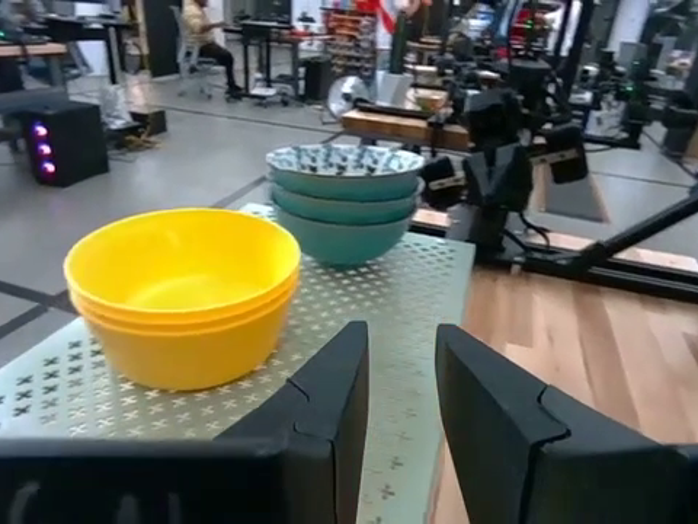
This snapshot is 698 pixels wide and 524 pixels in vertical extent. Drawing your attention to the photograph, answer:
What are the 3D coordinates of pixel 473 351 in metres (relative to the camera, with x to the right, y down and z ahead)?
(0.024, 0.017, 0.088)

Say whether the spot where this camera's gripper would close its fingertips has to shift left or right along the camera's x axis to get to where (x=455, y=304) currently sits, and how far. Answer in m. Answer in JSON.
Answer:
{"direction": "right", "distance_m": 0.067}

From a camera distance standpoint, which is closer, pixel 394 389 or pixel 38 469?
pixel 38 469

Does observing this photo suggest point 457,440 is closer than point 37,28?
Yes

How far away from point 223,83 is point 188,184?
10.259 ft

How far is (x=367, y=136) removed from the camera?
1.81m

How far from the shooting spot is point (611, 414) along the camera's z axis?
47.3 cm

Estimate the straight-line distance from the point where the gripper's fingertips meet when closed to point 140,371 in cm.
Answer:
18.1

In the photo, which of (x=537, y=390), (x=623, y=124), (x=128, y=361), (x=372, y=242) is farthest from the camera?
(x=623, y=124)

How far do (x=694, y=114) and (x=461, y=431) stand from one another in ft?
5.85

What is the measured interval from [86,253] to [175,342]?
8.3cm

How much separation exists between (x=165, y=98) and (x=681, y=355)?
6.29 metres

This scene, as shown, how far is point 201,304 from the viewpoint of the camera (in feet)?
0.99

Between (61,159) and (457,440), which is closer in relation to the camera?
(457,440)

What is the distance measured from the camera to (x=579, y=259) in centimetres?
72.6

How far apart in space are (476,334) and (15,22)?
4009mm

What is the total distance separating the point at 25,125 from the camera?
3269 mm

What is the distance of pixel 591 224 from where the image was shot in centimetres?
308.3

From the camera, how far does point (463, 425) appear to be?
85mm

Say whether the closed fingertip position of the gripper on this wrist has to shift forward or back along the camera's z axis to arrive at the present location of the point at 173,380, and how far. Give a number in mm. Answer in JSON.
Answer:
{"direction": "forward", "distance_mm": 134}

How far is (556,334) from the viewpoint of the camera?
597mm

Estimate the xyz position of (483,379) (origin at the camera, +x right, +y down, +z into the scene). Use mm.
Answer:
(22, 19, 76)

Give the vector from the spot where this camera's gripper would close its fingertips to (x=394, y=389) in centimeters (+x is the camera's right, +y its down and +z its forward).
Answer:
(1.2, 5.3, 16.0)

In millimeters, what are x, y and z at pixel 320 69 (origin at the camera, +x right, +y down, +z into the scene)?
(-353, -2442, 6000)

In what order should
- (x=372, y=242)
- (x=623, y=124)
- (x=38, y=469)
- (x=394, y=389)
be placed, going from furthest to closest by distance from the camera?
(x=623, y=124) → (x=372, y=242) → (x=394, y=389) → (x=38, y=469)

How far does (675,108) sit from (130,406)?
1.76m

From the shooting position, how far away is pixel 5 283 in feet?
7.45
